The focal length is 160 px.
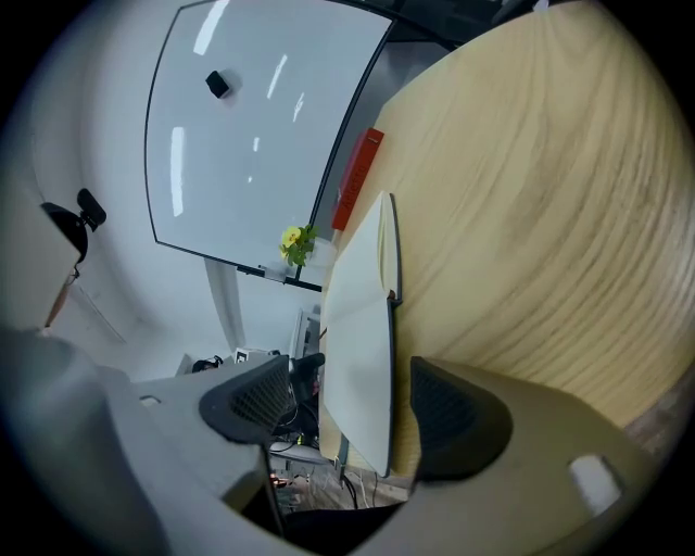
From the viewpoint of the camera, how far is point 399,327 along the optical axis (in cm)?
13.7

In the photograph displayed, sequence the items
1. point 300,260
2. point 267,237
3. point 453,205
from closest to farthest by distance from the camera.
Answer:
point 453,205 < point 300,260 < point 267,237

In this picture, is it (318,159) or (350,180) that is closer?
(350,180)

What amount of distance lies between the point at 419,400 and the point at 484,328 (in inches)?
1.96

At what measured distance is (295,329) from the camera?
1165mm

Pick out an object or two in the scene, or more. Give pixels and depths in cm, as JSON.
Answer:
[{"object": "notebook", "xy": [359, 348], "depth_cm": 14.8}]

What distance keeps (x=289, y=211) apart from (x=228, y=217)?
0.289 m

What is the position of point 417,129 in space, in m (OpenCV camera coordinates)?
(0.091, -0.188, 0.162)

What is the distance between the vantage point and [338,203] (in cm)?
41.8

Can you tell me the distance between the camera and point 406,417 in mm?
96

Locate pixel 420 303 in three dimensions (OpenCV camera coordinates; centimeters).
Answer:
(5.7, 2.2, 12.1)

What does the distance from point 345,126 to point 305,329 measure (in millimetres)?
1223

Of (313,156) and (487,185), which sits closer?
(487,185)

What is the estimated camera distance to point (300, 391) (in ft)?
0.891

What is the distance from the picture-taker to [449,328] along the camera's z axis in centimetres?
9.1

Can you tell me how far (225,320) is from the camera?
147.3 cm

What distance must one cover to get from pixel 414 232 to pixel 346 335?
12.5 centimetres

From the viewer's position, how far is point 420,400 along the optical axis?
67 mm
